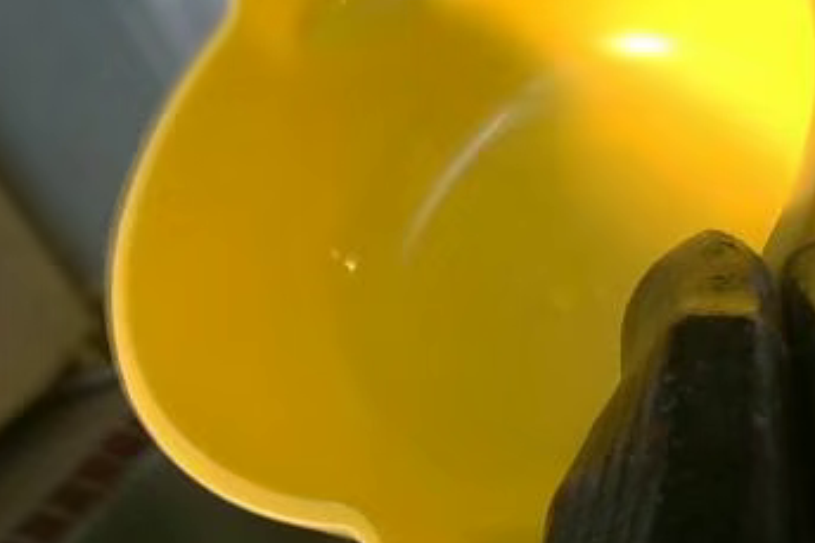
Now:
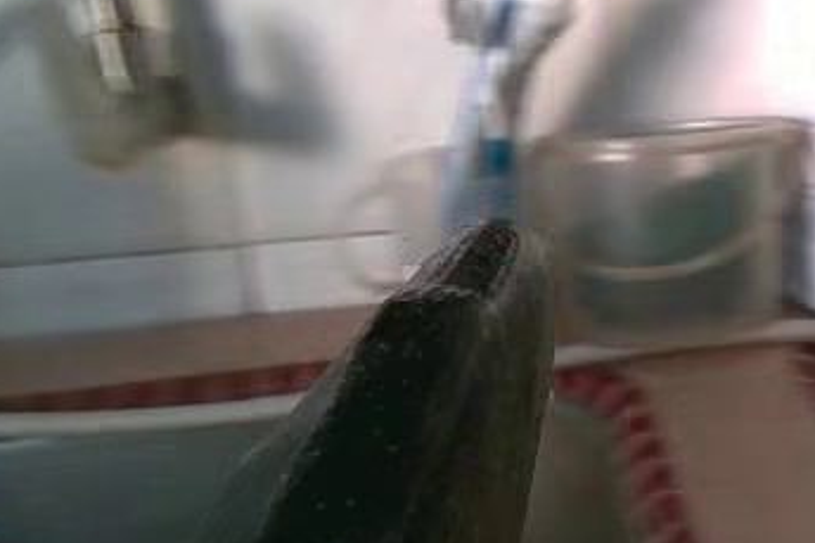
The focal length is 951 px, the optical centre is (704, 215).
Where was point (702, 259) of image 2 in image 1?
out of view
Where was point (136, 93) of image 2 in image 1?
hidden
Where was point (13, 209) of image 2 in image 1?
hidden
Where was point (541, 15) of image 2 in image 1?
out of view
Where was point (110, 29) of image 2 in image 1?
out of view
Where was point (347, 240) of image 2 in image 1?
hidden
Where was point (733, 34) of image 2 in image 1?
out of view
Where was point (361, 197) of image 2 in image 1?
hidden
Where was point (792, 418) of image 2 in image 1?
out of view
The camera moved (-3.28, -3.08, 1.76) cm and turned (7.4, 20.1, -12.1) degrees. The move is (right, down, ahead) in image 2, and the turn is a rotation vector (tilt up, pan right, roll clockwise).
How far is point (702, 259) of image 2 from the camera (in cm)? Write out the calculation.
Same point in image 1: out of view, so can't triangulate
Depth ≈ 40.8 cm
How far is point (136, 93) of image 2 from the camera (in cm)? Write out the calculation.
Same point in image 1: hidden, so can't triangulate
Depth ≈ 39.5 cm
